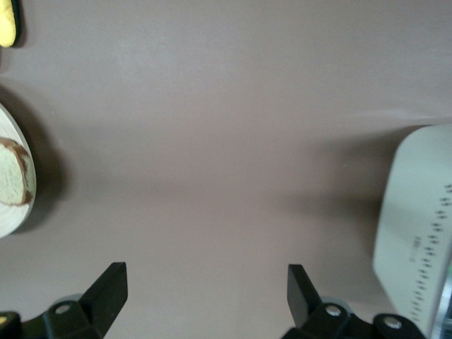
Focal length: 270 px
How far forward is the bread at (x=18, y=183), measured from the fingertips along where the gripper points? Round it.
approx. 27 cm
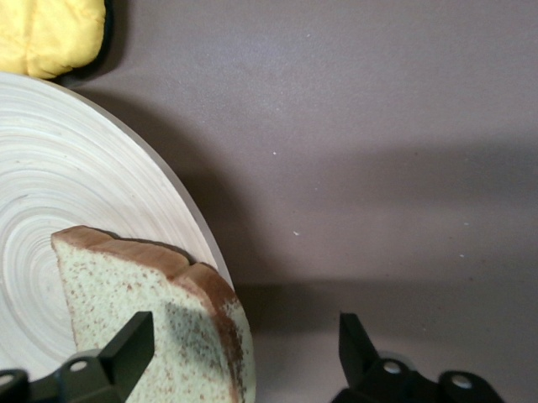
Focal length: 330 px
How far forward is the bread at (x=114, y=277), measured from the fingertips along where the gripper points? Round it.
approx. 1 cm
